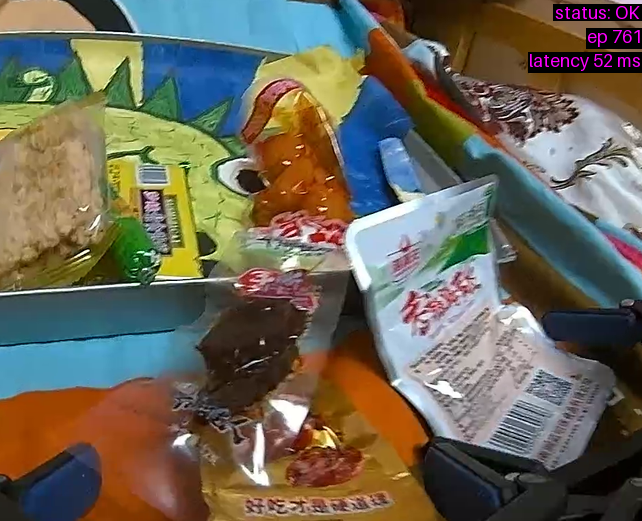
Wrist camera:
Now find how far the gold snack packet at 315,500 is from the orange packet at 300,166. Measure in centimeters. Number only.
19
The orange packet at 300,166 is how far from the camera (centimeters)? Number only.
27
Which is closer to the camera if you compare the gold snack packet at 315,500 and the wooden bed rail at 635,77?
gold snack packet
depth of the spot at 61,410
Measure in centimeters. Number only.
15
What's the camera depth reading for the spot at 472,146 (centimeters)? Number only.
37
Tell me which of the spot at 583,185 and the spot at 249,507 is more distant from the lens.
spot at 583,185
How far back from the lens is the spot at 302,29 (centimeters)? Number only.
46
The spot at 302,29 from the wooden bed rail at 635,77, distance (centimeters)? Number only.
37
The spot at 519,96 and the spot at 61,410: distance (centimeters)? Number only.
52
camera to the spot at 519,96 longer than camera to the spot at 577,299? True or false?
true
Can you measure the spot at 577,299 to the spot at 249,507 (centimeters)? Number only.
24
